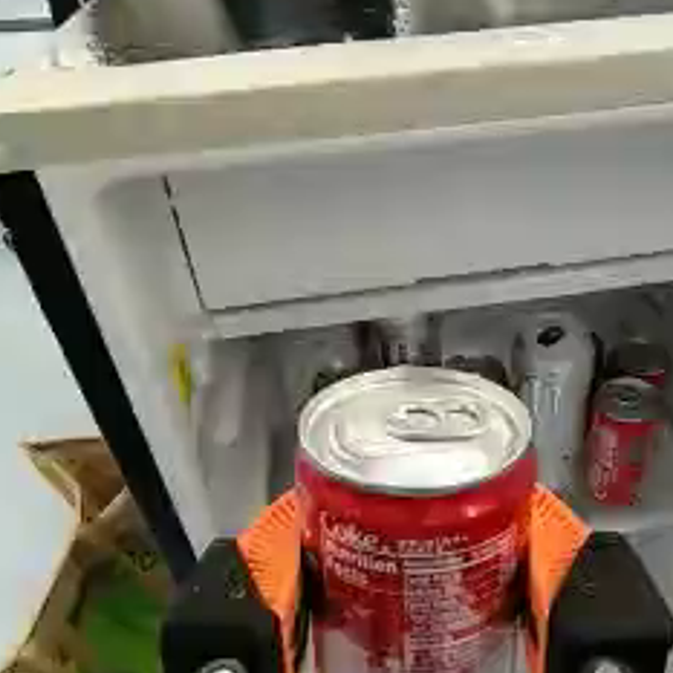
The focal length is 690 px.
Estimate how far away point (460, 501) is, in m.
0.143
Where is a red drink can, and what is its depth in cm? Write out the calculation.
Location: (417, 454)
Endpoints: (322, 580), (512, 580)
Span in pixels = 512 - 322 = 190 px
Physical span ≈ 4.3 cm
Depth = focal length * physical span / span in pixels = 690 * 4.3 / 190 = 15.6 cm
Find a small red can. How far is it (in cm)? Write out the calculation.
Location: (628, 408)
Endpoints: (623, 379), (623, 504)
Span in pixels = 504 - 379 = 125 px
Physical span ≈ 10.6 cm
Depth = focal length * physical span / span in pixels = 690 * 10.6 / 125 = 58.5 cm
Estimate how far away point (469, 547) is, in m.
0.148
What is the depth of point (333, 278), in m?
0.393
